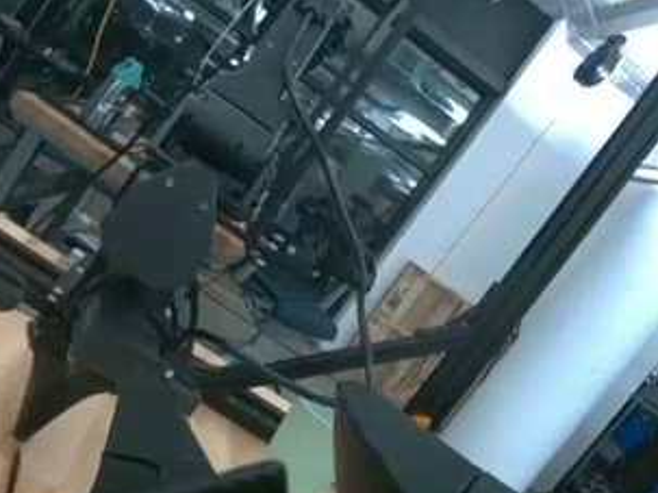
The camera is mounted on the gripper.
1. Can you tell me whether the spot at (x=270, y=302) or the spot at (x=565, y=161) is closer to the camera?
(A) the spot at (x=270, y=302)
(B) the spot at (x=565, y=161)
A
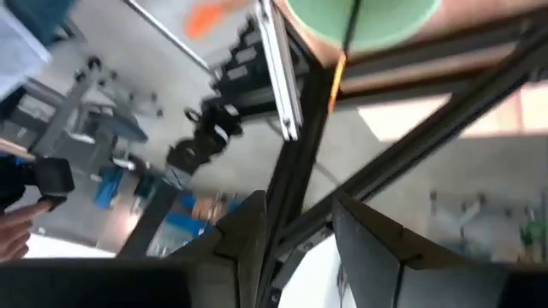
2. Can you tell me whether the spot at (x=415, y=200) or the spot at (x=173, y=82) is closer to the camera?
(A) the spot at (x=173, y=82)
(B) the spot at (x=415, y=200)
A
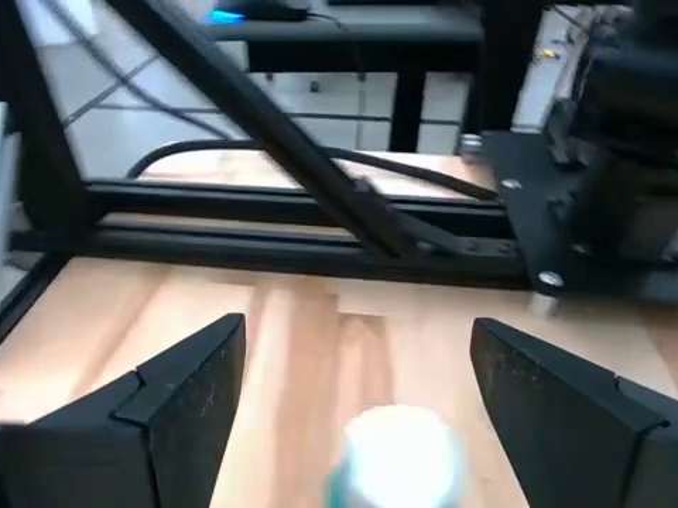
3. Can you tell me whether the spot at (x=137, y=354) or the spot at (x=161, y=267) is closer to the camera?
(A) the spot at (x=161, y=267)
(B) the spot at (x=137, y=354)
B
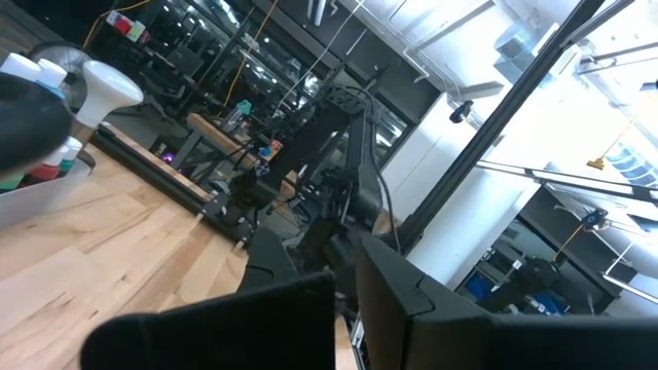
4. Can you tell me whether the spot at (x=335, y=41) or the spot at (x=76, y=295) is closer to the camera?
(A) the spot at (x=335, y=41)
(B) the spot at (x=76, y=295)
B
